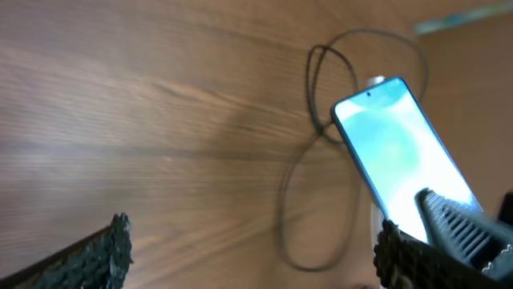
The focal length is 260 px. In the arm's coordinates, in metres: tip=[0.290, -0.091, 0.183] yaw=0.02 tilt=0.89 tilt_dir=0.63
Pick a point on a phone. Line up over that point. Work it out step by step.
Phone: at (403, 160)
Where the gripper would land: (98, 181)
Offset right in the image ≈ 0.171 m
Offset up in the image ≈ 0.023 m
Image right, in the arm's axes = (cos(yaw), sin(yaw)) = (cos(0.02), sin(0.02)) = (1.000, 0.020)
Image up, in the arm's axes = (-sin(yaw), cos(yaw)) = (-0.020, 1.000)
Move = offset right * image right + offset up * image up = 0.171 * (1.000, 0.020) + 0.023 * (-0.020, 1.000) = (0.171, 0.026) m
Target = tip + move = (0.290, -0.091) + (0.171, 0.026) = (0.461, -0.065) m
Distance to move = sqrt(0.171^2 + 0.026^2) = 0.173 m
Lined up to begin with (within 0.02 m)? 0.173 >= 0.02, so no
